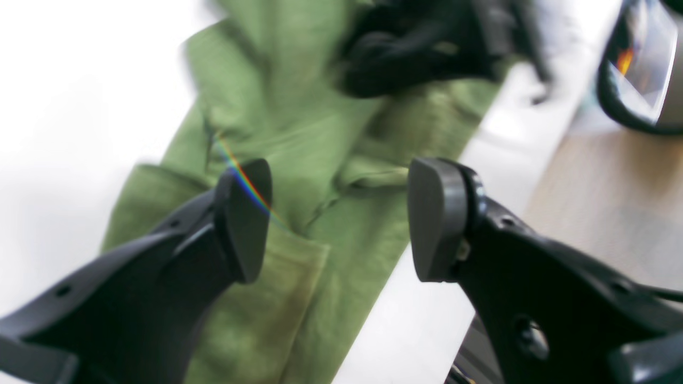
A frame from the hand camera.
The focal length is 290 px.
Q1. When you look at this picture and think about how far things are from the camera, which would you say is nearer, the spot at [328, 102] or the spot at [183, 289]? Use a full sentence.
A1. When the spot at [328, 102] and the spot at [183, 289] are compared by distance to the camera, the closer is the spot at [183, 289].

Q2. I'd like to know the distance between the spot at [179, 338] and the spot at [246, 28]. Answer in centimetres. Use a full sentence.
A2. The Euclidean distance from the spot at [179, 338] to the spot at [246, 28] measures 19.4 cm.

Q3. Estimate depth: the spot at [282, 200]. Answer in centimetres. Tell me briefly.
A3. The spot at [282, 200] sits 19.5 cm from the camera.

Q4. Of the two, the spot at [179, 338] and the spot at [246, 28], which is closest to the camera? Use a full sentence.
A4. For the spot at [179, 338] versus the spot at [246, 28], closer to the camera is the spot at [179, 338].

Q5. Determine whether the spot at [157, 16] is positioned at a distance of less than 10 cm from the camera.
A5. nope

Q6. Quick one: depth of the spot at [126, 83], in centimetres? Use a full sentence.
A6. Looking through the camera, the spot at [126, 83] is about 18.6 cm away.

